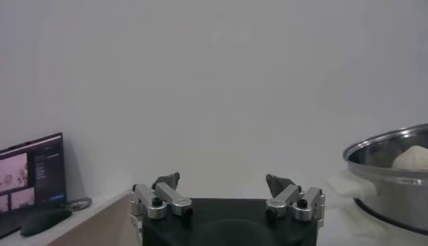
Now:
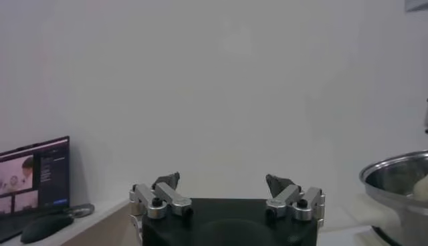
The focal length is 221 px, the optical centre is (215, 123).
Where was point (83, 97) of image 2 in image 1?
[74, 93]
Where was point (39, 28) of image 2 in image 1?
[24, 24]
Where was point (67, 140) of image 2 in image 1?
[61, 136]
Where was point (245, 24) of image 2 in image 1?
[232, 14]
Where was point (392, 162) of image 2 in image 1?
[373, 141]
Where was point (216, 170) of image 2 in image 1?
[209, 158]
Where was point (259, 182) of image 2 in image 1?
[251, 169]
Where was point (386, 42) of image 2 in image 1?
[369, 27]
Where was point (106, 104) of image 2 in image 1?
[98, 99]
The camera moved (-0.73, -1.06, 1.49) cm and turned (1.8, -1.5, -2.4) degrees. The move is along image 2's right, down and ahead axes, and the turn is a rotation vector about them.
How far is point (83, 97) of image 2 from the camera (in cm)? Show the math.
Same point in image 1: (74, 93)
Lens distortion: small
With the camera's turn undone = (74, 93) rotated by (-1.8, 1.5, 2.4) degrees = (84, 95)
Parallax in y = 95 − 97 = -2 px, too small to triangulate
Estimated depth ≈ 77.7 cm
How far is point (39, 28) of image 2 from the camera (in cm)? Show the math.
Same point in image 1: (24, 24)
Lens distortion: small
With the camera's turn undone = (24, 24) rotated by (-1.8, 1.5, 2.4) degrees = (40, 27)
Parallax in x = 40 − 39 = 1 px, too small to triangulate
Estimated depth ≈ 81.2 cm
